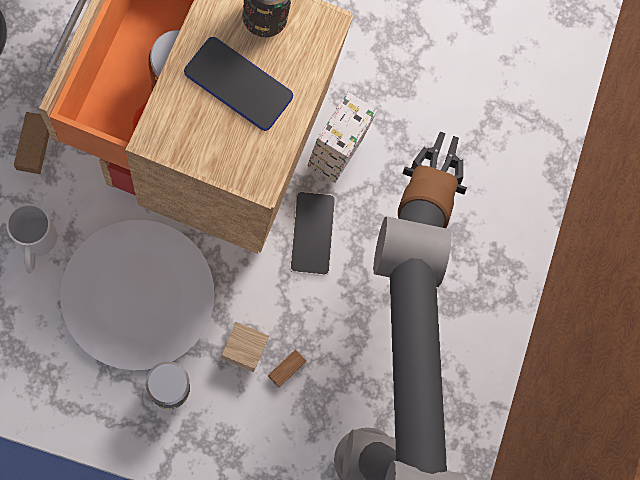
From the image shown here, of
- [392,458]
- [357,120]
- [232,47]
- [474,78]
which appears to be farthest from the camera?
[474,78]

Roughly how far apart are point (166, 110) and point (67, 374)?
49.6 cm

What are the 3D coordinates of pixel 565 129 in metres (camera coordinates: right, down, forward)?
(0.436, -0.196, 1.927)

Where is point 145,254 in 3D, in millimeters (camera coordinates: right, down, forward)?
(-289, 24, 1794)

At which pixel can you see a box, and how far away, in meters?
(32,144), 1.784 meters

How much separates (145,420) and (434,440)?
63.0 centimetres

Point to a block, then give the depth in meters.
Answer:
(287, 368), 1.763 meters

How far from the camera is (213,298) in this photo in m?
1.778

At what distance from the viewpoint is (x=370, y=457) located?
1.548 m

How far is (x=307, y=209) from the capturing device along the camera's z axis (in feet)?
6.024

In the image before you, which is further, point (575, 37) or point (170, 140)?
point (575, 37)

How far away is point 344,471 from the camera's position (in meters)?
1.669

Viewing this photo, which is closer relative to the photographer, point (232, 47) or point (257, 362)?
point (232, 47)

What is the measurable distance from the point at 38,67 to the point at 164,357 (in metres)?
0.541

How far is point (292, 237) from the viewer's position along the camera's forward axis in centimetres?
182.4

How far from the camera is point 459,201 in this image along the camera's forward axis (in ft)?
6.160

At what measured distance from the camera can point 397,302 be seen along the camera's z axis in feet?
4.464

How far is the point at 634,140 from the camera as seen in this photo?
5.344ft

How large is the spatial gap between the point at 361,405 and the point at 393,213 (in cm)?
33.1
